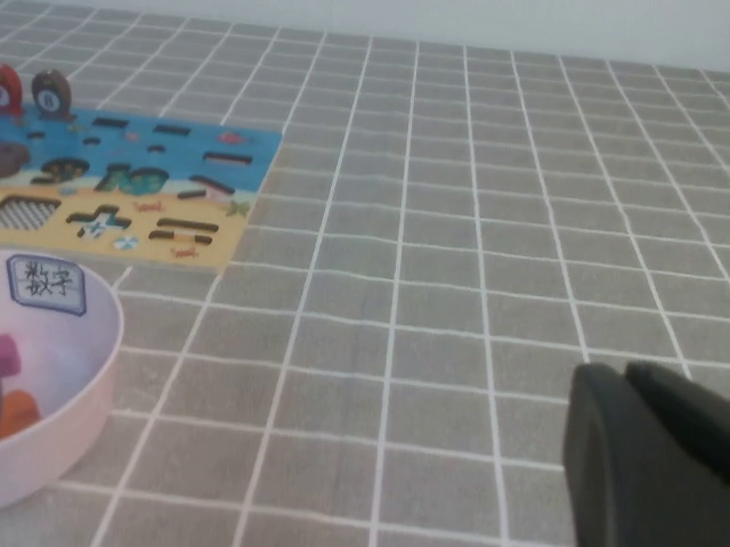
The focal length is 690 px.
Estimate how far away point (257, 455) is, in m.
0.259
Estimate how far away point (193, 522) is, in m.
0.235
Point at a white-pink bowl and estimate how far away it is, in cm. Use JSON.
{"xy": [66, 335], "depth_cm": 29.9}
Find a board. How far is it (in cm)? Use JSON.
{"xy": [107, 182], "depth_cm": 40.8}
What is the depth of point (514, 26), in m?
0.649
